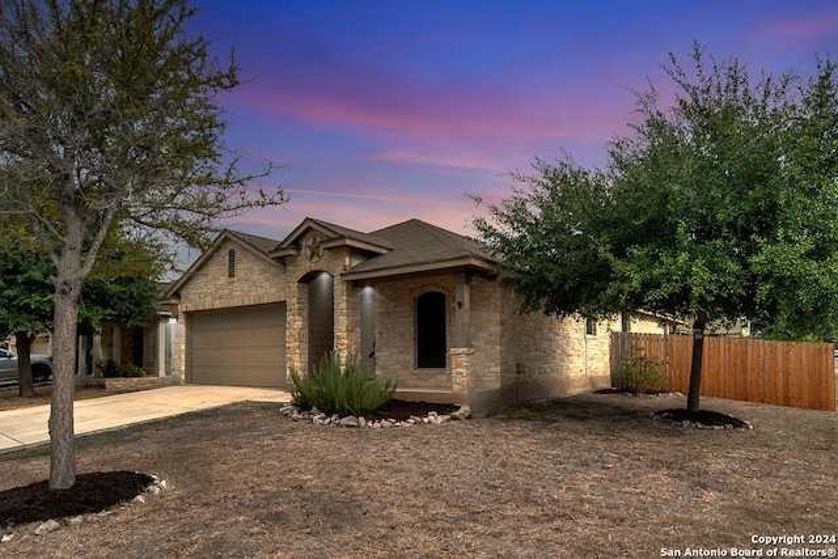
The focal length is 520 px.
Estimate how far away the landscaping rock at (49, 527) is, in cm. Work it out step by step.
Edges: (34, 533), (60, 522)
Actual size ≈ 26.1 cm
Apparent size = √((60 - 34)² + (533 - 522)²) = 28 px
Distance = focal length · actual size / apparent size = 520 · 26.1 / 28 = 484.7 cm
